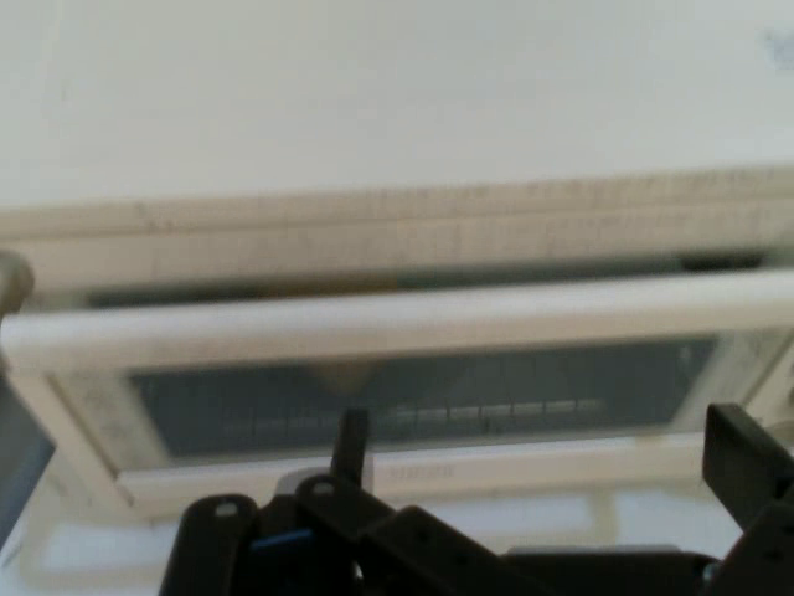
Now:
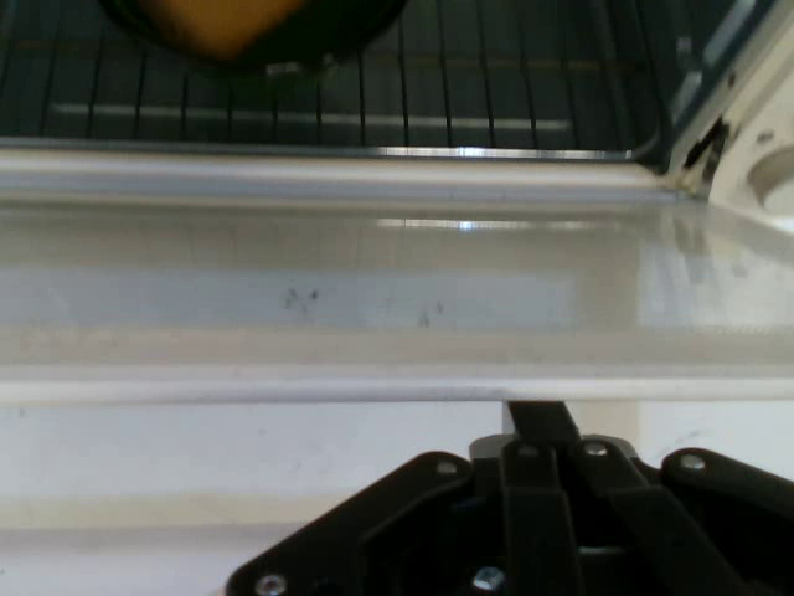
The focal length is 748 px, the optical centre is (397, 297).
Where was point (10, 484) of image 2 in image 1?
out of view
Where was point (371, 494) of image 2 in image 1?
on the gripper
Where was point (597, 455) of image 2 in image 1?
on the gripper
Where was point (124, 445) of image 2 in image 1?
out of view
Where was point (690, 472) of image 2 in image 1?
on the gripper
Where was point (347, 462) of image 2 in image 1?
out of view
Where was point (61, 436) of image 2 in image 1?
out of view
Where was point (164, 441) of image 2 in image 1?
out of view
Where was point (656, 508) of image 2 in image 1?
on the gripper
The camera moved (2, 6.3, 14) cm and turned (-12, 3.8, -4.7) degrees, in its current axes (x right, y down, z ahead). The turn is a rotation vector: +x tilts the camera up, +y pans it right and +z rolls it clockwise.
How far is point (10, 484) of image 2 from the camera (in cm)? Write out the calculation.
Match in image 1: out of view, so can't triangulate
Depth ~ 35.3 cm
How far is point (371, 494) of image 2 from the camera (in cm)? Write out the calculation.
Match in image 1: it moves with the camera, so can't triangulate
Depth ~ 12.4 cm
